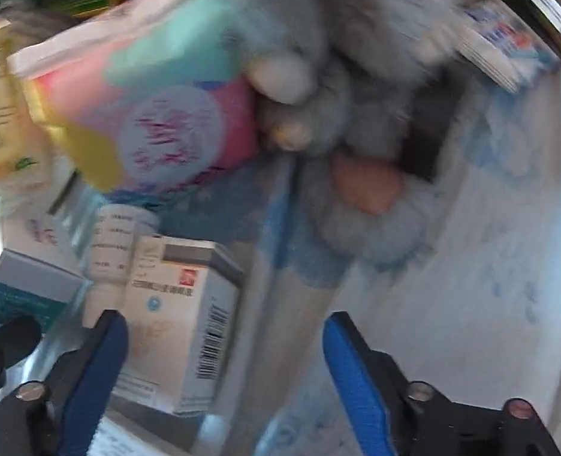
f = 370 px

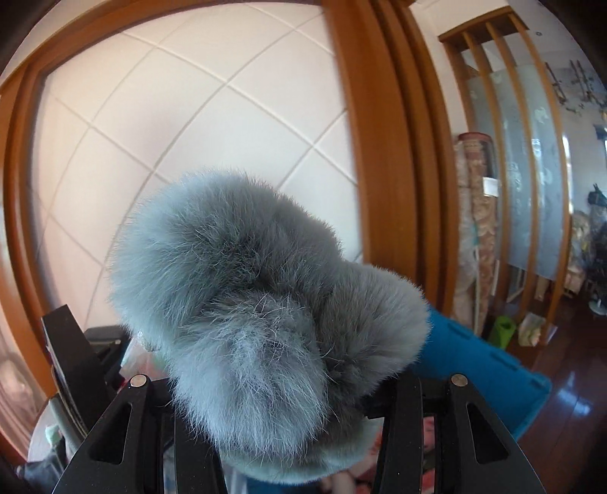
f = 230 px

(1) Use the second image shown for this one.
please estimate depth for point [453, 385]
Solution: 6.0 centimeters
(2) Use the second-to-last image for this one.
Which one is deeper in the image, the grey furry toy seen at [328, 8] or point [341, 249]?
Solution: point [341, 249]
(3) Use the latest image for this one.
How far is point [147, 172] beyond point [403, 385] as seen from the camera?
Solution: 59.8 centimeters
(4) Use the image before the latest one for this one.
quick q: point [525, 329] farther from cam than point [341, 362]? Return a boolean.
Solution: true
